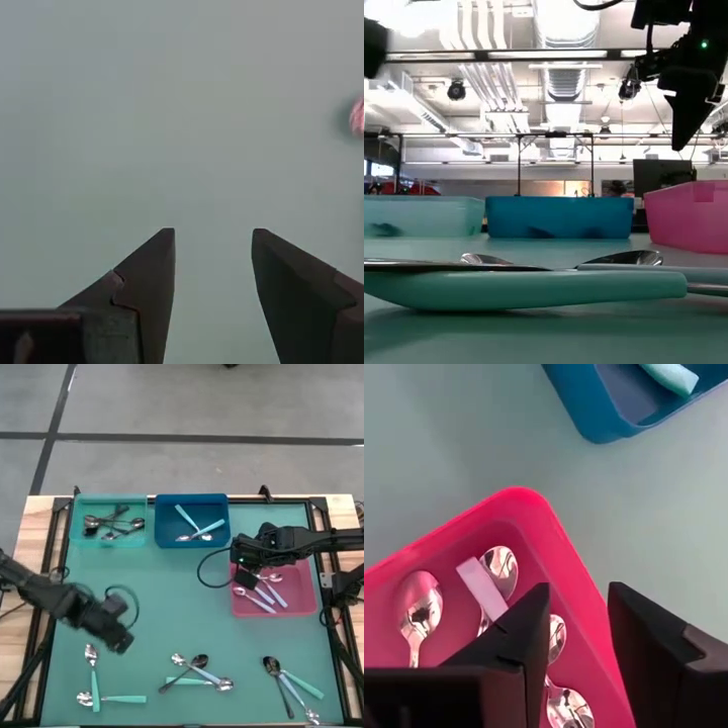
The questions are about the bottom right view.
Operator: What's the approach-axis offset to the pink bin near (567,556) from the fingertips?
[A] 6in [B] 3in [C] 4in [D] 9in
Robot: [B]
